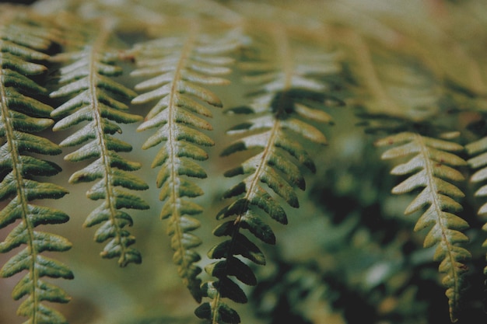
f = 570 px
1. How far from the camera would you say the fern leaflet at pixel (x=181, y=129) is (centimetres)?
15.2 centimetres.
2. I want to know how far point (x=301, y=67) is from the camera. Report lengths in centimetres.
20.3 centimetres.
3. How far away from the viewer does point (x=434, y=217) sit (centimetres)?
14.5 centimetres.
4. What is the distance between the camera and point (x=280, y=131) (centimetres)?
16.4 centimetres.
5. please estimate depth for point (x=423, y=179)
Report lengths in centimetres.
15.4 centimetres.
